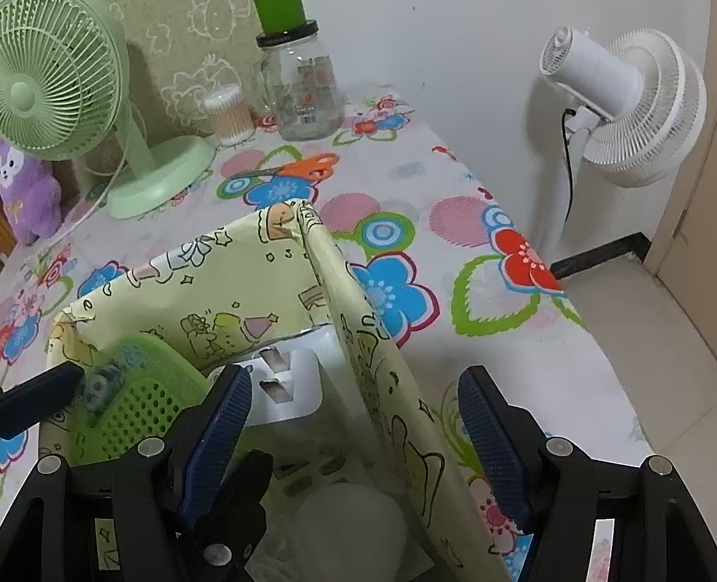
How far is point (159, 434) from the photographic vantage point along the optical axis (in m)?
0.118

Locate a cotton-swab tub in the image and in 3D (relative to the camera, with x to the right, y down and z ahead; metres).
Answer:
[229, 115], at (-0.169, -0.230, 0.433)

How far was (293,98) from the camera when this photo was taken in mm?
376

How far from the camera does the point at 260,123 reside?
49.4 centimetres

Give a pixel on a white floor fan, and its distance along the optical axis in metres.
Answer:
[624, 102], 0.399 metres

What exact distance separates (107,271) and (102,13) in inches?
10.52

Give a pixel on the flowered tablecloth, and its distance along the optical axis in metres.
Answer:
(478, 248), 0.266 metres

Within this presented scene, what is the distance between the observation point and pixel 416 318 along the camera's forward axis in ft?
0.781

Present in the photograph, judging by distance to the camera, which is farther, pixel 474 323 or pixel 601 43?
pixel 601 43

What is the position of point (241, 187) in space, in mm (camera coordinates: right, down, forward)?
(-127, -112, 382)

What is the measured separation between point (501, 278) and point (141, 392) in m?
0.224

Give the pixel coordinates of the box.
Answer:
[356,345]

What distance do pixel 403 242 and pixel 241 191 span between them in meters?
0.196

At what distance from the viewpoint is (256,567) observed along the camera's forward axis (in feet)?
0.331

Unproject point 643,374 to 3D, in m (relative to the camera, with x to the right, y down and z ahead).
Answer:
(0.825, 0.251, 0.832)

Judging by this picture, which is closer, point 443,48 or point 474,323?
point 474,323

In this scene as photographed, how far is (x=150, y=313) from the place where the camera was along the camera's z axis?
0.580 ft

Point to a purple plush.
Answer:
(22,188)

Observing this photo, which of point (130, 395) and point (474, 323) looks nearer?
point (130, 395)

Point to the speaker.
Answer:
[137, 406]

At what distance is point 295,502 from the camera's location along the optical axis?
14.8 cm

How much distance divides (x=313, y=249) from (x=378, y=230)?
14.9 cm

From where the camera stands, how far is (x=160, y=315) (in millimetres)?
180
